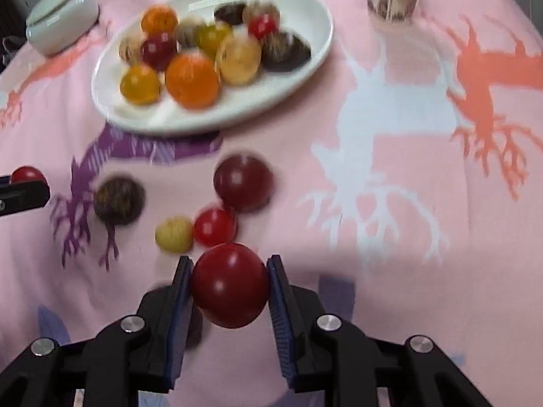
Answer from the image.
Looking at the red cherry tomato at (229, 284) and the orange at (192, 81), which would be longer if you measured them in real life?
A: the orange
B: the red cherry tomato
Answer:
A
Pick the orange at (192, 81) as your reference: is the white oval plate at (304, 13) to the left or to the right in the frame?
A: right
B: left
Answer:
A
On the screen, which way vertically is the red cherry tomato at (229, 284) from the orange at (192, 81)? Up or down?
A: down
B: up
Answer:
A
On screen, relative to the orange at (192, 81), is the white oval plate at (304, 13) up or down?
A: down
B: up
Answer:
B
